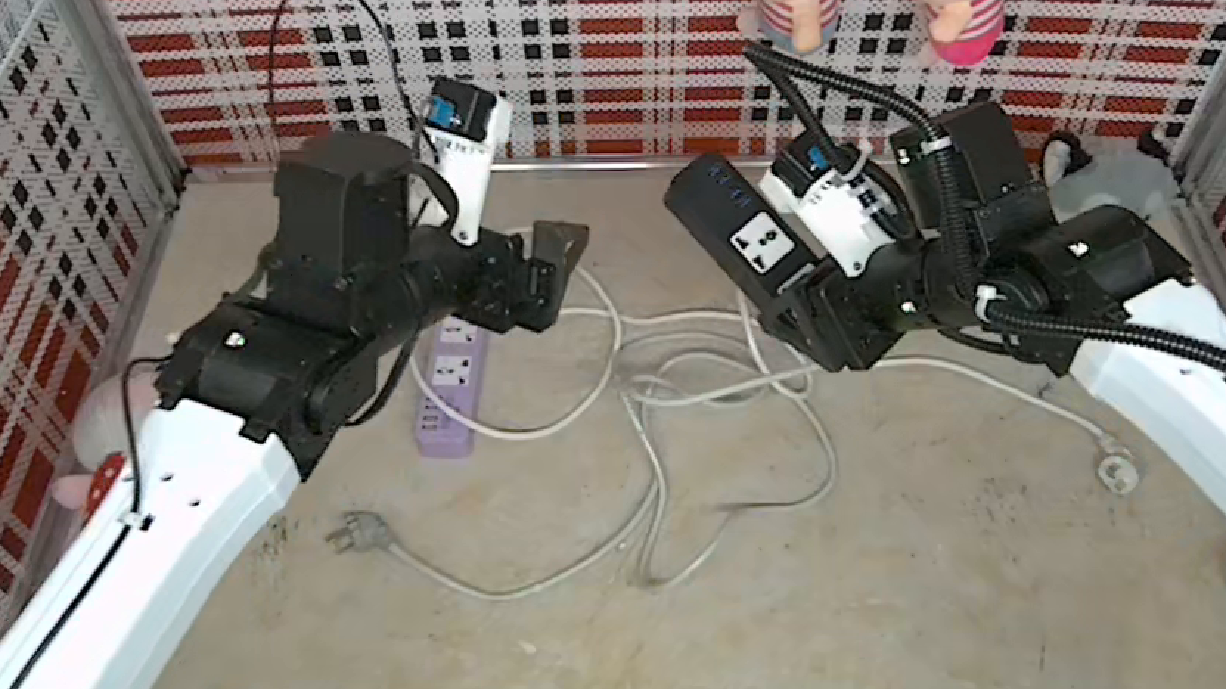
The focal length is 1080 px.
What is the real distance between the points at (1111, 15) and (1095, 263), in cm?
70.2
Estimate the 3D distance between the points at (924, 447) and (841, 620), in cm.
19.3
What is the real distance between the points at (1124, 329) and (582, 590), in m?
0.547
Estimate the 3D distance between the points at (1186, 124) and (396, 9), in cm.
89.3
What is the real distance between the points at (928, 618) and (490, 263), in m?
0.509
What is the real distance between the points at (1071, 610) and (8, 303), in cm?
97.5
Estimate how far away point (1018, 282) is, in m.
0.546
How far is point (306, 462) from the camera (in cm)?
51.4
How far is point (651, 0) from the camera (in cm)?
112.8
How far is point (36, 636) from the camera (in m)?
0.429
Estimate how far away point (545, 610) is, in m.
0.908
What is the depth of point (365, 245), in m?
0.551
